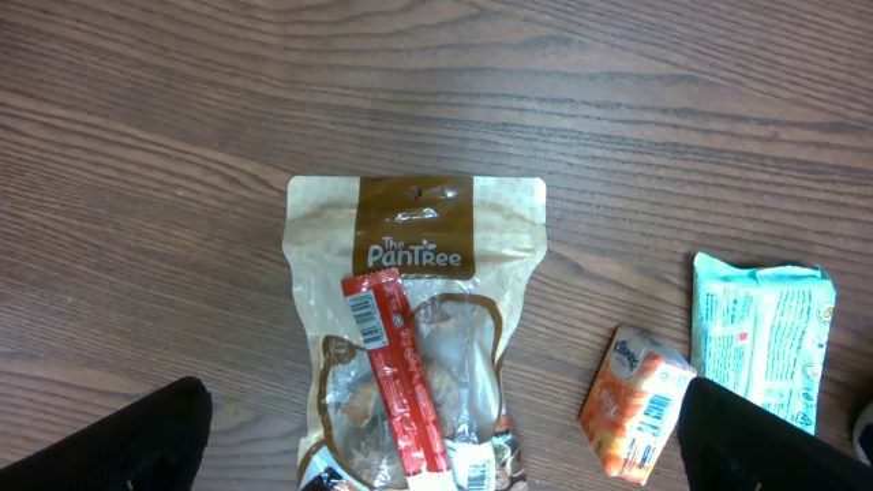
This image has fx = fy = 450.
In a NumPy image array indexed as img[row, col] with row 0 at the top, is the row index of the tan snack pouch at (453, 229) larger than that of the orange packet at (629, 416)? no
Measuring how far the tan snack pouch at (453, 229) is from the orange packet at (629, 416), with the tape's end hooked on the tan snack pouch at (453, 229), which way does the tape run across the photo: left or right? right
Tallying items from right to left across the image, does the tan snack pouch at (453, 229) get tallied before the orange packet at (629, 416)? no
